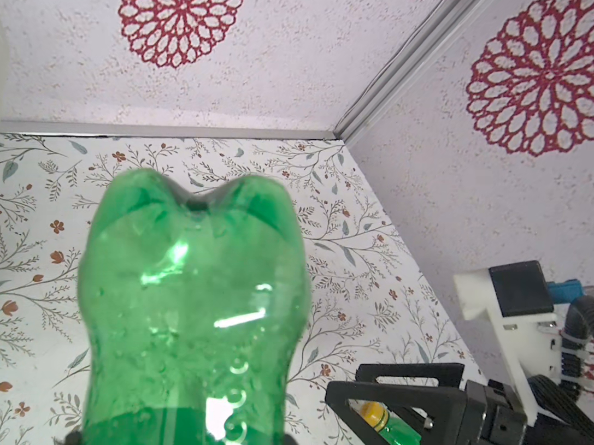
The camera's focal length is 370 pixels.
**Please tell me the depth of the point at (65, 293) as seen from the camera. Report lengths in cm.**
Depth: 34.5 cm.

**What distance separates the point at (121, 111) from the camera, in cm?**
52.4 cm from the camera.

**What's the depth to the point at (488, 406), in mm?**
That's 238 mm.

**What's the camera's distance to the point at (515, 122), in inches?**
About 26.3 in.

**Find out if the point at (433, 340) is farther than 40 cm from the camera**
yes

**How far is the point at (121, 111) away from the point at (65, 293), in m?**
Around 0.296 m, point to point.

